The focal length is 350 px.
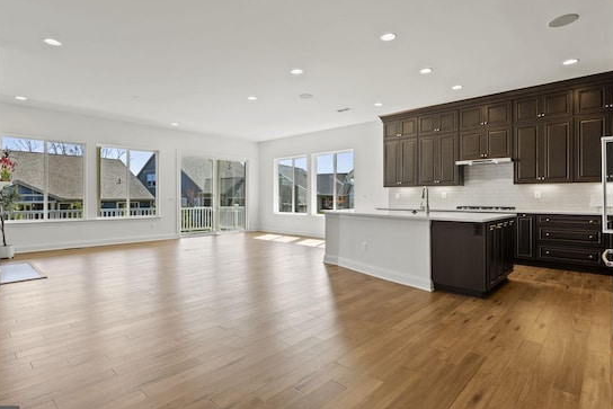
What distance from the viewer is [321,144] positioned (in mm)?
9634

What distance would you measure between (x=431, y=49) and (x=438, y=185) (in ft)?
11.2

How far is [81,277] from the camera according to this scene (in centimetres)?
494

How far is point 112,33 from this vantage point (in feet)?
12.3

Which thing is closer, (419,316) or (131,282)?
(419,316)

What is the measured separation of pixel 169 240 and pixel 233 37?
646cm

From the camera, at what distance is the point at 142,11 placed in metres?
3.31

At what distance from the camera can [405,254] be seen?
462 cm

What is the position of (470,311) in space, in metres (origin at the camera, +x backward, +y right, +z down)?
(-3.56, 1.65, 1.08)

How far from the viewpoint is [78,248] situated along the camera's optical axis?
24.9ft

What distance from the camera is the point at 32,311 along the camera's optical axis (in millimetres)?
3535

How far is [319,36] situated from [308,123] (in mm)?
4729

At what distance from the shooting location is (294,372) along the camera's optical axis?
7.73 feet

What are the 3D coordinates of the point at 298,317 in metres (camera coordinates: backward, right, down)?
(-3.39, -0.08, 1.09)

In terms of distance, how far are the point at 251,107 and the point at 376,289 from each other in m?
4.48

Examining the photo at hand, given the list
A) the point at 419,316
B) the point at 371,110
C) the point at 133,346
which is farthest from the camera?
the point at 371,110

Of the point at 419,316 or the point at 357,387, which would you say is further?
the point at 419,316

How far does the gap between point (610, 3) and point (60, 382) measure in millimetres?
5409

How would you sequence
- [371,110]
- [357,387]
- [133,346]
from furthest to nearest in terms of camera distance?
[371,110] > [133,346] > [357,387]

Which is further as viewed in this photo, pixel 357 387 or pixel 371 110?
pixel 371 110

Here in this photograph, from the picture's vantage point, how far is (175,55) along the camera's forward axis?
4380mm

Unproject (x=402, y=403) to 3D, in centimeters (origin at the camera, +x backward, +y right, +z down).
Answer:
(-202, 55, 113)

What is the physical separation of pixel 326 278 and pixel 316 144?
220 inches
